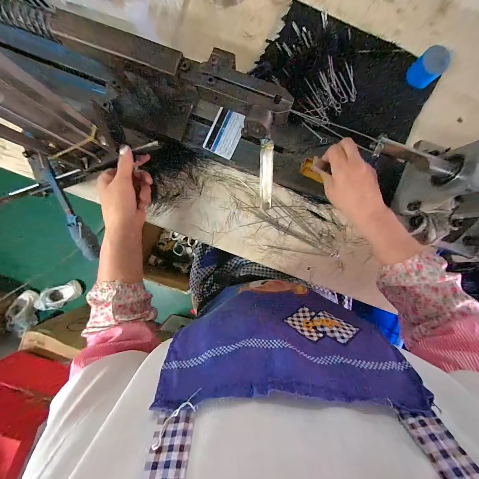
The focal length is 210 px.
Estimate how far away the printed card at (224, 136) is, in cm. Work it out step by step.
Opposite edges: (235, 111), (215, 154)
True span ≈ 8.3 cm
Span in pixels = sqrt((235 - 215)^2 + (154 - 111)^2) = 47 px
Distance from the camera = focal length * true span / span in pixels = 210 * 8.3 / 47 = 37.1 cm
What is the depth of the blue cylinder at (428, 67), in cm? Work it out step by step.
Opposite edges: (410, 86), (447, 48)
True span ≈ 9.5 cm
Span in pixels = sqrt((447 - 410)^2 + (86 - 48)^2) = 53 px
Distance from the camera = focal length * true span / span in pixels = 210 * 9.5 / 53 = 37.6 cm
